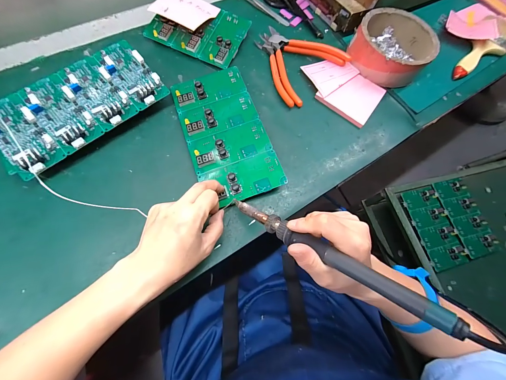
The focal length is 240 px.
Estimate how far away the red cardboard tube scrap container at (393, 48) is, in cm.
38.9
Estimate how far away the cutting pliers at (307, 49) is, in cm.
38.9
